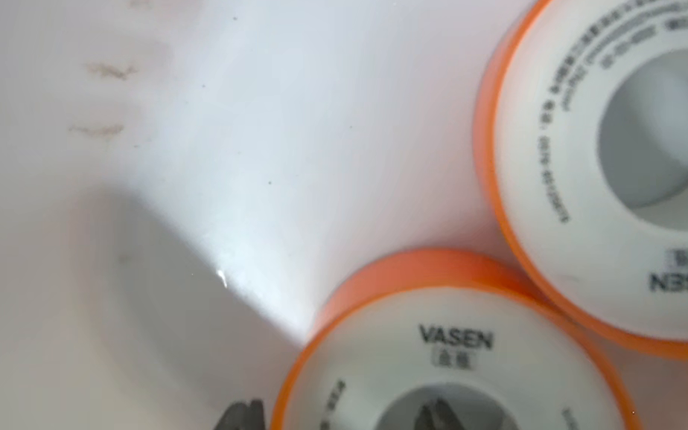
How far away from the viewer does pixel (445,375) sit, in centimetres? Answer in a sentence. Measured from the camera, pixel (445,375) is 9.6 cm away.
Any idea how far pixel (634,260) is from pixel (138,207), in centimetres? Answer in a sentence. The distance from pixel (634,260) to pixel (138,207) is 11.2 cm.
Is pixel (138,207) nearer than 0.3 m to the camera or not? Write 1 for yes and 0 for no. 1
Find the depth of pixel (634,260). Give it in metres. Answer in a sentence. Looking through the camera, pixel (634,260) is about 0.093 m away.
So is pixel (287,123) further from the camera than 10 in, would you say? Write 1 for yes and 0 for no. 0
